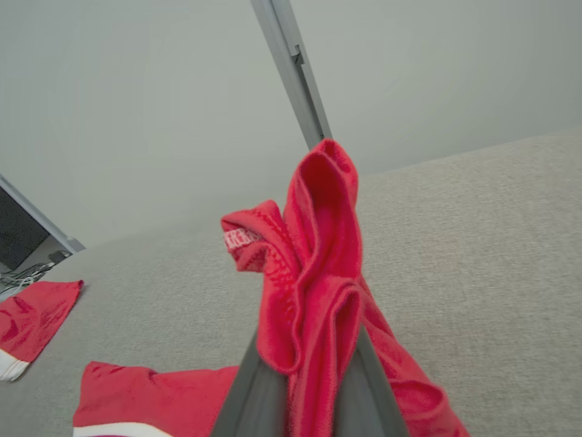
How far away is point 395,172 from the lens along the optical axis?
0.392 meters

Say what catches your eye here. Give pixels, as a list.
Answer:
- garment [317,243]

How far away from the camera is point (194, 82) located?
69.6cm

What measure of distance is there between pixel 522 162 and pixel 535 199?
0.249 ft

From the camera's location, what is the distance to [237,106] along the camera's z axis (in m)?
0.708

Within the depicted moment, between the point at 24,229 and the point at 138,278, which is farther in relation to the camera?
the point at 24,229

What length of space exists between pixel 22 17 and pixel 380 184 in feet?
2.803

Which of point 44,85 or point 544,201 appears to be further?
point 44,85

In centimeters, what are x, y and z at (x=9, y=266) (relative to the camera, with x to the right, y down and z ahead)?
(-151.5, 25.6, 162.2)

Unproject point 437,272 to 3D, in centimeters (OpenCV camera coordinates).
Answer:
(11.7, 4.3, 23.0)

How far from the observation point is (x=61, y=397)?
282 mm

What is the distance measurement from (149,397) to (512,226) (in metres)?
0.314

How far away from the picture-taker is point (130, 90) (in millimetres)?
735

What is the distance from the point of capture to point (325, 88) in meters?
0.644

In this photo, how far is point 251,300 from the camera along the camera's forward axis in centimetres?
28.3

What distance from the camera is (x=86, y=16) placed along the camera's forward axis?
656mm

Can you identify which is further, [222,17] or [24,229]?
[24,229]

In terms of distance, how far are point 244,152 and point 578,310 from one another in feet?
2.314
